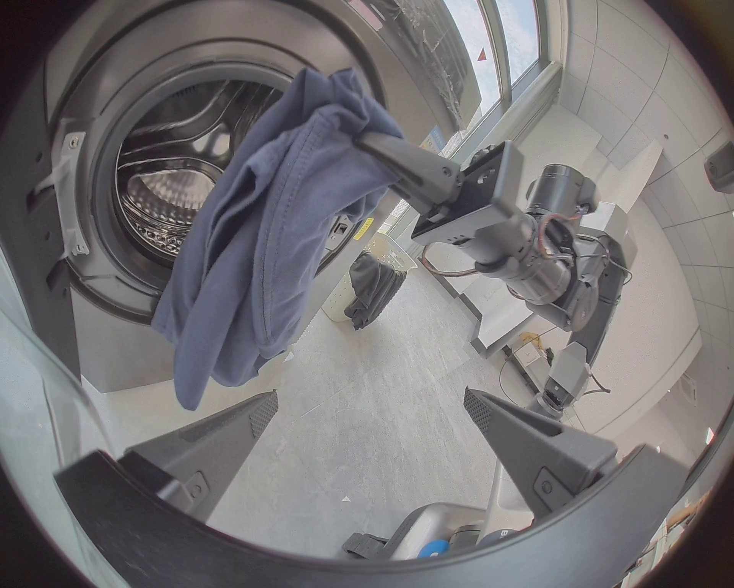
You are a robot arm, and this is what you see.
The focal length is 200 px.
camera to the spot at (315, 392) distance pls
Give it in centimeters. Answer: 58.9
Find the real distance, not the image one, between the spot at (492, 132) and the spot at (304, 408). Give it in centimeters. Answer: 236.2
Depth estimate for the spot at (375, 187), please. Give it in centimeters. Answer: 11.7
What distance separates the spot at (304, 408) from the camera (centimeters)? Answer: 52.9
